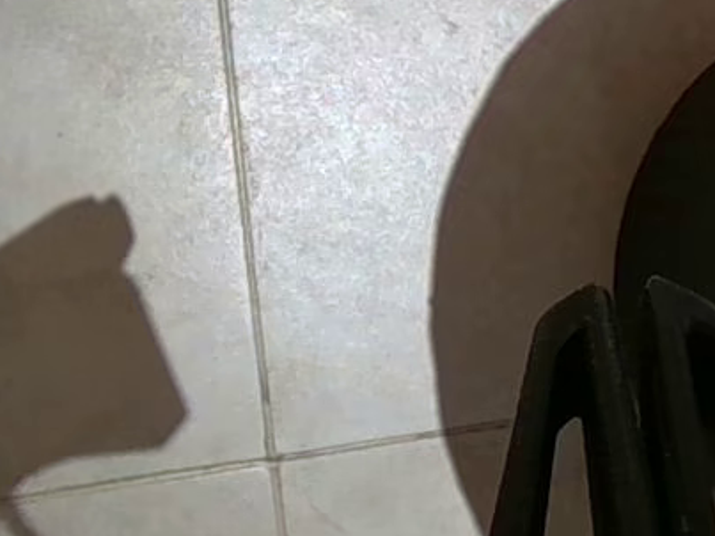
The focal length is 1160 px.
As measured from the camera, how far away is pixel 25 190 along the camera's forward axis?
363mm

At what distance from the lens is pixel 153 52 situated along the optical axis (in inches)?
14.46

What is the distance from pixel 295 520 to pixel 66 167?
5.28 inches

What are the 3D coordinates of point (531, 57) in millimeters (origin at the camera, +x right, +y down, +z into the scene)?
(58, -70, 393)

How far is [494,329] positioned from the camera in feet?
1.311

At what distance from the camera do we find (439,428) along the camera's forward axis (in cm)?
39.9

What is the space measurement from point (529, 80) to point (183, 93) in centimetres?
11.3

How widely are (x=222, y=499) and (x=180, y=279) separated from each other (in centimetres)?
7.4

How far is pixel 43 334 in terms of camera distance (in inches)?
14.51

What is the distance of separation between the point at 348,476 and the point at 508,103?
13.7cm

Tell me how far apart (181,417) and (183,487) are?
0.91 inches

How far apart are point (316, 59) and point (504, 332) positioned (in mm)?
110

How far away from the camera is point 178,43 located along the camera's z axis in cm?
36.9

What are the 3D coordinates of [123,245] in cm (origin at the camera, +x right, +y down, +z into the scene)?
(-7.1, -0.6, 37.1)

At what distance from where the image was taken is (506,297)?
1.310 ft

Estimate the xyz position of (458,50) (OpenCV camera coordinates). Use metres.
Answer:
(0.033, -0.071, 0.388)

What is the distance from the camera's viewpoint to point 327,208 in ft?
1.258

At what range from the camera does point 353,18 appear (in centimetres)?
37.9
